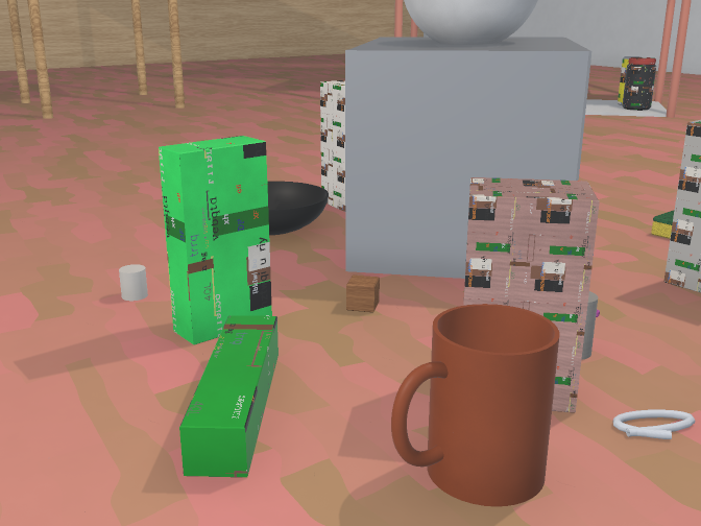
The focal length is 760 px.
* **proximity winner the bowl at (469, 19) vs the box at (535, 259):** the box
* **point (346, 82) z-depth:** 831 mm
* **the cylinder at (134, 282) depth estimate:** 808 mm
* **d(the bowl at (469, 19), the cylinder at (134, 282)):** 480 mm
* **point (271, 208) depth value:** 1125 mm
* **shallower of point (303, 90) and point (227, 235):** point (227, 235)
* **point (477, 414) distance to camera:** 470 mm
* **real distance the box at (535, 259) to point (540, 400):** 127 mm
